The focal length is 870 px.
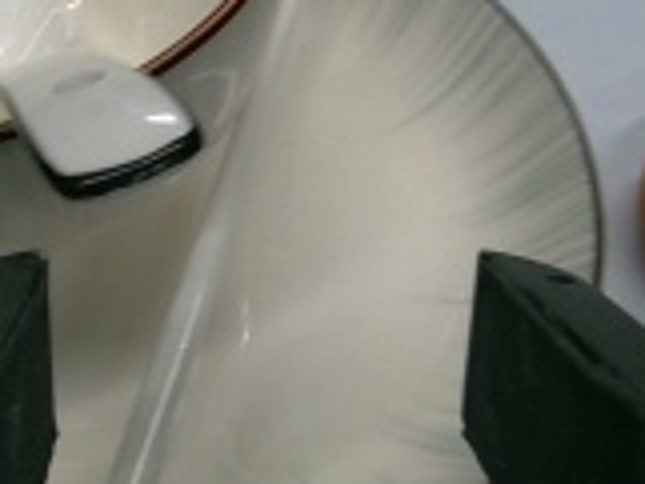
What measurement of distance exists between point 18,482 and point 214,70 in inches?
2.82

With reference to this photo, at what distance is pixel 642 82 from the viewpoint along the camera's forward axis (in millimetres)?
228

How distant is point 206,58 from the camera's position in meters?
0.126

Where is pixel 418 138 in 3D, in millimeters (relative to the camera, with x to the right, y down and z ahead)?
(20, -23, 197)

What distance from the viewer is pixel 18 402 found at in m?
0.081

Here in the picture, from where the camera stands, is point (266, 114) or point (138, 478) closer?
point (138, 478)

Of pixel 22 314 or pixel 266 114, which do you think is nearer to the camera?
pixel 22 314

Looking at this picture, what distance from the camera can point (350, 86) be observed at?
20.6 centimetres

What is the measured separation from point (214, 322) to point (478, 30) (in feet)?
0.276

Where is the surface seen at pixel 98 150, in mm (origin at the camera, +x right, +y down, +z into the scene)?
(-24, -10, 90)

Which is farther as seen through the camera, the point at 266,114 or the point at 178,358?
the point at 266,114

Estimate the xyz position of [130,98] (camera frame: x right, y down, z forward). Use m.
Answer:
(-0.022, -0.016, 0.097)

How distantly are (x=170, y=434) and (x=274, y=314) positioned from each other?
0.109 ft

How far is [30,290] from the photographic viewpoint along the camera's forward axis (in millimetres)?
88

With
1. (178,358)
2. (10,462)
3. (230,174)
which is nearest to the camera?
(10,462)

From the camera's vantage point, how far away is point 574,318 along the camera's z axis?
0.286 ft

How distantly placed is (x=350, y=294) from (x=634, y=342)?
0.320 ft

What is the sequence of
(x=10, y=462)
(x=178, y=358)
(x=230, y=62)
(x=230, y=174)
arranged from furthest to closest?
1. (x=230, y=174)
2. (x=178, y=358)
3. (x=230, y=62)
4. (x=10, y=462)

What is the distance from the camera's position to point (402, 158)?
196mm

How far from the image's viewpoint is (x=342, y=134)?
0.201 m

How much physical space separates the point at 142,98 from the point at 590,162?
10.1cm

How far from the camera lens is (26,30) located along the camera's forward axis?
18.1 centimetres
